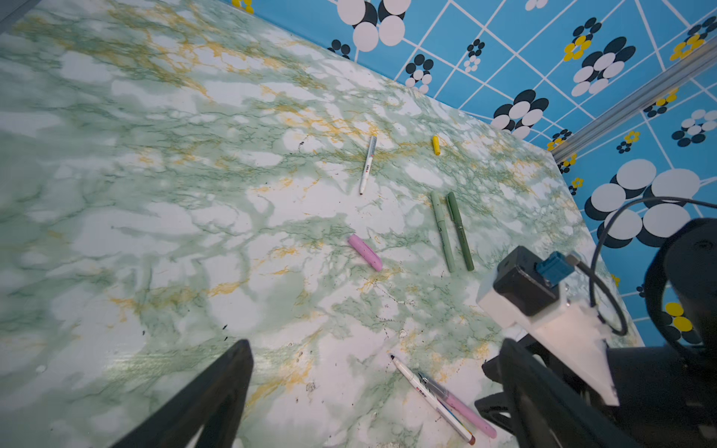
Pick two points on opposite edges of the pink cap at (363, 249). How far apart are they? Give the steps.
Physical size ≈ 5.8 cm
Edges: (350, 236), (382, 268)
Size in the image = sqrt((382 - 350)^2 + (268 - 236)^2) = 45 px
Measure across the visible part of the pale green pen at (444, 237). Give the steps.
Physical size ≈ 13.5 cm
Edges: (433, 190), (453, 271)
Size in the image = sqrt((453 - 433)^2 + (271 - 190)^2) = 83 px
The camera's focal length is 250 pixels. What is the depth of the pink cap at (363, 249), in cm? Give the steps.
Distance from the camera = focal length * physical size / size in the image = 250 * 5.8 / 45 = 32.2 cm
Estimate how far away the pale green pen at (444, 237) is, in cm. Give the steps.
Distance from the camera = focal length * physical size / size in the image = 250 * 13.5 / 83 = 40.7 cm
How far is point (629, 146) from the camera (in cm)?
69.6
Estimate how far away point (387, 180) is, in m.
0.427
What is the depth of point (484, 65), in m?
0.607
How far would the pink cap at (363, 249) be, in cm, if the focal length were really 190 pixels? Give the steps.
Distance from the camera = focal length * physical size / size in the image = 190 * 5.8 / 45 = 24.5 cm
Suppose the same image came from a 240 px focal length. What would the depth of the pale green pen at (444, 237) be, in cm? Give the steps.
Distance from the camera = focal length * physical size / size in the image = 240 * 13.5 / 83 = 39.0 cm
